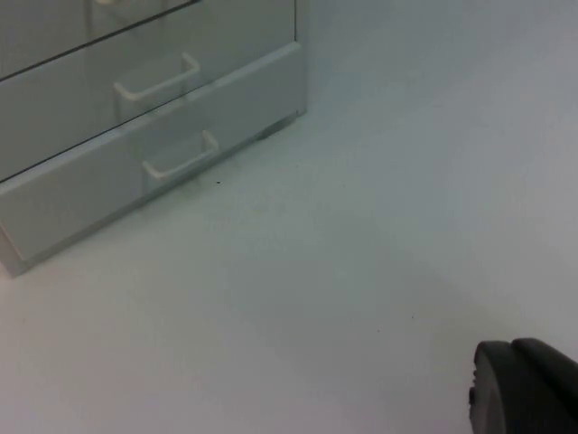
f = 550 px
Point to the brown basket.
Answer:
I'd need a view that shows the brown basket, and this one doesn't.
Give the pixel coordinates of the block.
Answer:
This photo doesn't show any block.
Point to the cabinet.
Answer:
(135, 117)
